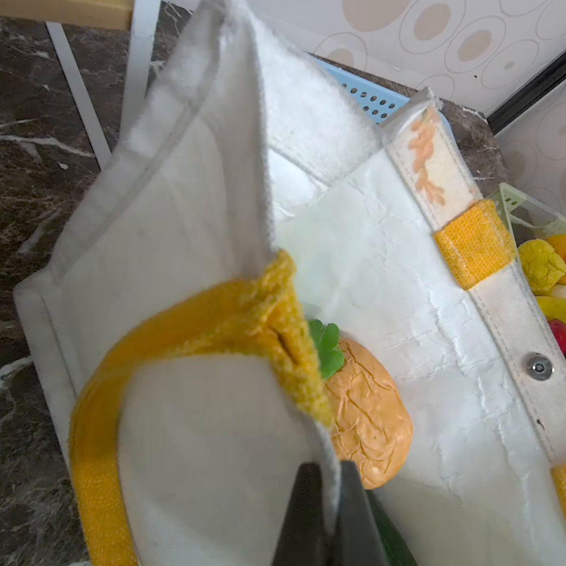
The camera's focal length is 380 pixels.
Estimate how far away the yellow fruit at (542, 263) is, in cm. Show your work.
Physical span: about 6.4 cm
Edges: (532, 240), (552, 286)
Span in pixels = sqrt((552 - 532)^2 + (286 - 240)^2) = 50 px
Distance from the camera = focal length * physical span / span in pixels = 380 * 6.4 / 50 = 48.6 cm
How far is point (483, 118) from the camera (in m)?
0.800
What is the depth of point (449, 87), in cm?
72.2
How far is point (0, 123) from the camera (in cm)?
28.9
